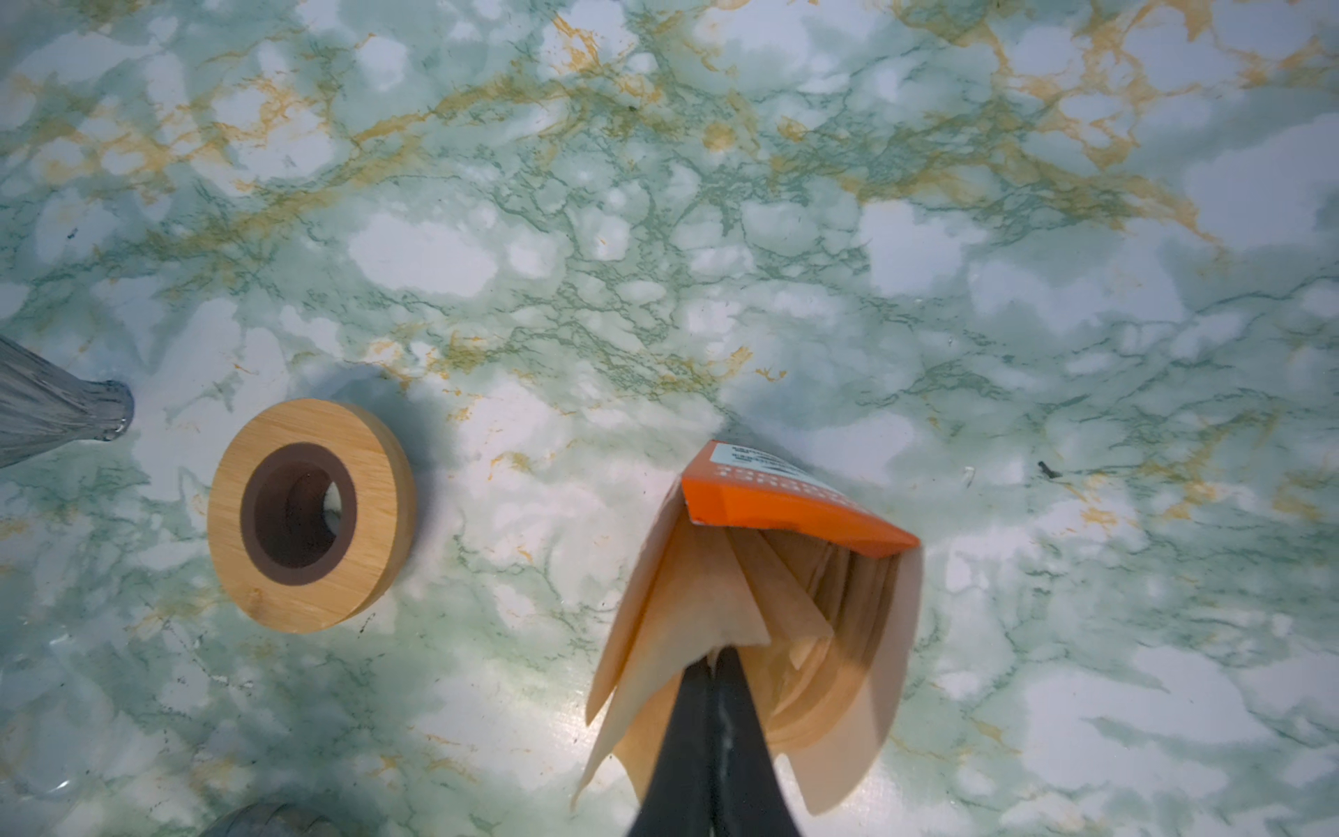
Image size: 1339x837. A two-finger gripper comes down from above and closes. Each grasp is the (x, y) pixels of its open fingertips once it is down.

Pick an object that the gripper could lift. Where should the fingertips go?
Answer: [[329, 382], [338, 508]]

